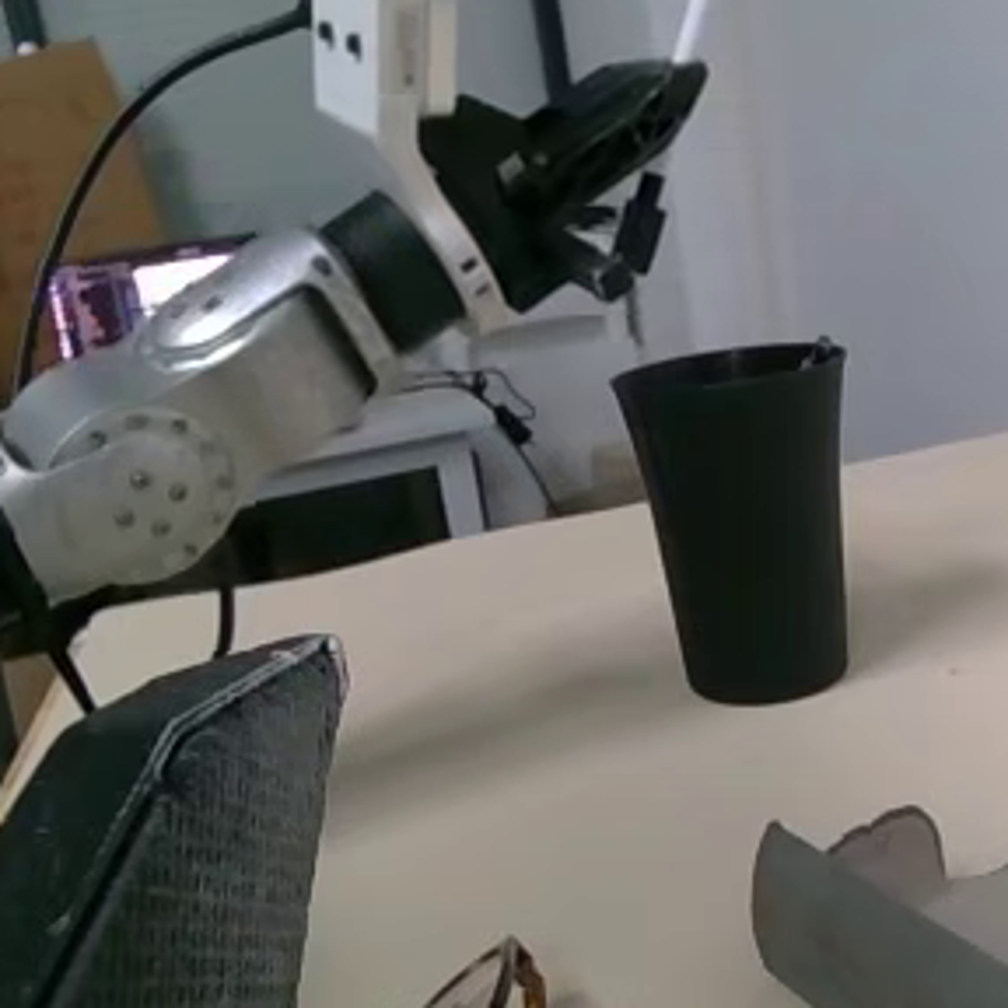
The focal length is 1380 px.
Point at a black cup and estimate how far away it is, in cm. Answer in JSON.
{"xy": [768, 645], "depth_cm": 47.9}
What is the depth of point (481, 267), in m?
0.401
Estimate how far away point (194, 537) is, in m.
0.394
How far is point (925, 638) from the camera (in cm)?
52.4
